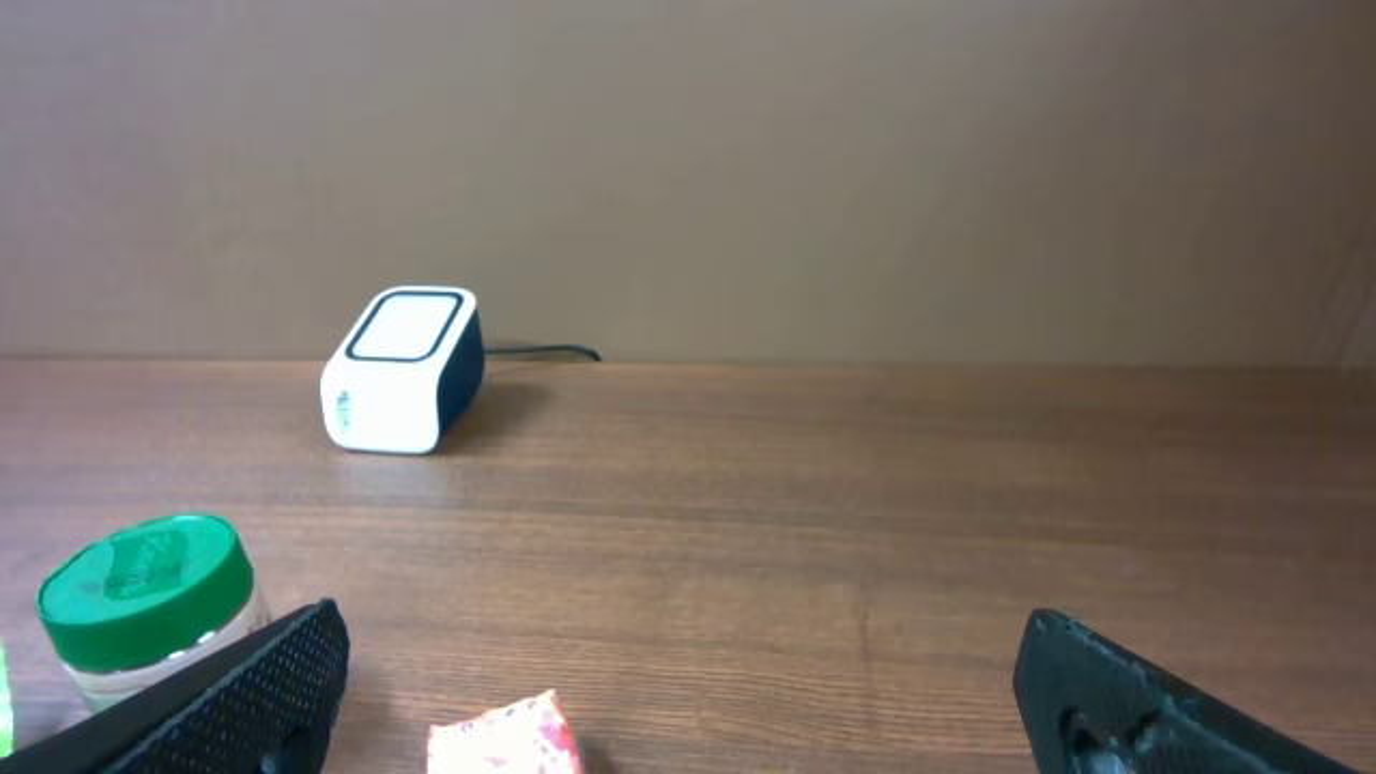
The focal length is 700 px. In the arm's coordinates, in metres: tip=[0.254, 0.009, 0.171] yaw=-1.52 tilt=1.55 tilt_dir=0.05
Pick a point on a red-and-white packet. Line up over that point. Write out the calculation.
Red-and-white packet: pixel (499, 740)
Going straight down, the gripper lands: below the image
Error right in the image: about -0.071 m
Error up in the image: about 0.102 m
Image right, in the arm's axes = (cos(yaw), sin(yaw)) = (cos(-1.52), sin(-1.52)) = (0.051, -0.999)
Image up, in the arm's axes = (-sin(yaw), cos(yaw)) = (0.999, 0.051)
Move = error right * image right + error up * image up = -0.071 * (0.051, -0.999) + 0.102 * (0.999, 0.051) = (0.098, 0.076) m
New position = tip + move = (0.254, 0.009) + (0.098, 0.076) = (0.352, 0.085) m
Length of the move = sqrt(0.098^2 + 0.076^2) = 0.124 m
Lined up before the move (within 0.02 m)? 0.124 >= 0.02, so no
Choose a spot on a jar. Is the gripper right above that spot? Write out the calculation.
Jar: pixel (132, 598)
Going straight down, the gripper lands: below the image
Error right in the image: about -0.204 m
Error up in the image: about 0.122 m
Image right, in the arm's axes = (cos(yaw), sin(yaw)) = (cos(-1.52), sin(-1.52)) = (0.051, -0.999)
Image up, in the arm's axes = (-sin(yaw), cos(yaw)) = (0.999, 0.051)
Move = error right * image right + error up * image up = -0.204 * (0.051, -0.999) + 0.122 * (0.999, 0.051) = (0.111, 0.210) m
New position = tip + move = (0.254, 0.009) + (0.111, 0.210) = (0.365, 0.219) m
Length of the move = sqrt(0.111^2 + 0.210^2) = 0.238 m
Lined up (within 0.02 m)? 0.238 >= 0.02, so no
